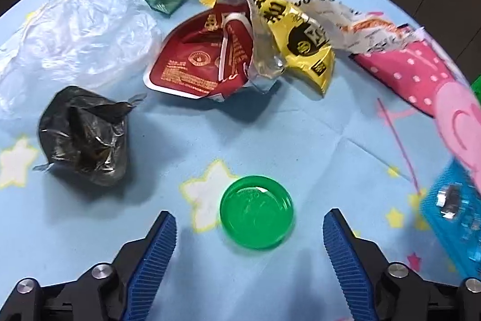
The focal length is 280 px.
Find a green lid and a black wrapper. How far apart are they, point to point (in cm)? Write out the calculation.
Green lid: pixel (257, 218), depth ≈ 13.7 cm
Black wrapper: pixel (85, 138), depth ≈ 11.0 cm
Difference across the image ≈ 8.6 cm
Depth difference = 13.7 - 11.0 = 2.7 cm
Distance = sqrt(difference across the image^2 + depth difference^2) = sqrt(8.6^2 + 2.7^2) = 9.0 cm
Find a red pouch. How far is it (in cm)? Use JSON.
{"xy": [204, 56], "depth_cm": 18.1}
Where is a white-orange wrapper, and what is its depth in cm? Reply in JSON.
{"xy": [341, 15], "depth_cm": 17.7}
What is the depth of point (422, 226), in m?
0.150
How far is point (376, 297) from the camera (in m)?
0.067
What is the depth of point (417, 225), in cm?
15.0
